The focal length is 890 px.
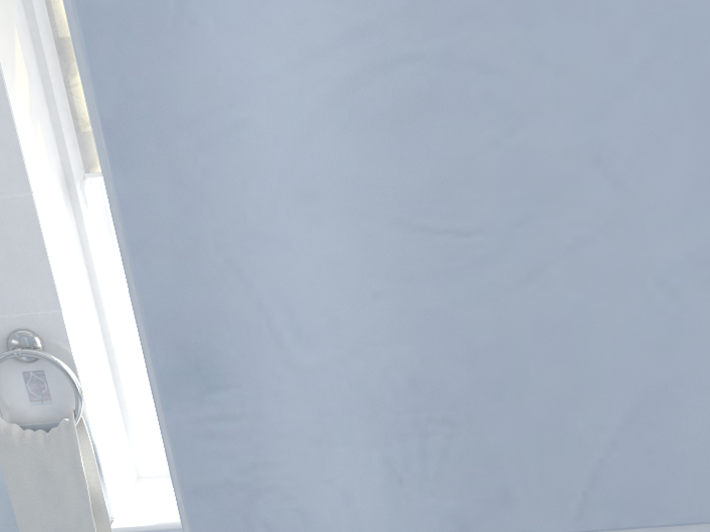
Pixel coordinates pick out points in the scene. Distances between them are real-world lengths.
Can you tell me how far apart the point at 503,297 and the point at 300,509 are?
3.2 inches

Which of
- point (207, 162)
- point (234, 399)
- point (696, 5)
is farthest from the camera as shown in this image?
point (234, 399)

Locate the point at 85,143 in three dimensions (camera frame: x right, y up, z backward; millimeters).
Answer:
(-738, 338, -2455)

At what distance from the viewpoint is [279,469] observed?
0.78 ft

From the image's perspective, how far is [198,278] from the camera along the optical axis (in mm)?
222

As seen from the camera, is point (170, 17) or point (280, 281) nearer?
point (170, 17)

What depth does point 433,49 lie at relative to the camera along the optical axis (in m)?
0.20

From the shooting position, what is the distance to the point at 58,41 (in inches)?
93.1

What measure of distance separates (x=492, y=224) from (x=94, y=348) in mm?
2558

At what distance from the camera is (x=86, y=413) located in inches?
100

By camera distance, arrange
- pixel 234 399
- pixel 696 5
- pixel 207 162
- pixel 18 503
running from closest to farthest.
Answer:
1. pixel 696 5
2. pixel 207 162
3. pixel 234 399
4. pixel 18 503

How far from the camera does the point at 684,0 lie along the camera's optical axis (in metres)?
0.19

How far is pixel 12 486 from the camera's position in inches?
101

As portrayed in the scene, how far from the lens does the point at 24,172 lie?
2317 millimetres

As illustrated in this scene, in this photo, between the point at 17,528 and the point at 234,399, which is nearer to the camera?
the point at 234,399

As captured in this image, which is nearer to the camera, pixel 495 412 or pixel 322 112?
pixel 322 112

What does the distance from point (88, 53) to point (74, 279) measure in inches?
96.3

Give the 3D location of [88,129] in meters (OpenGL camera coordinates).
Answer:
(-0.73, 0.37, -2.44)

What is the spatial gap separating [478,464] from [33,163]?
232cm

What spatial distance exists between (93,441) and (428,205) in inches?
100

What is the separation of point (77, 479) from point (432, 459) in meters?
2.50

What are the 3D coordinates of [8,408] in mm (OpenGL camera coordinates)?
(-977, -400, -2566)

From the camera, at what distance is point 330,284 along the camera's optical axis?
0.22 meters
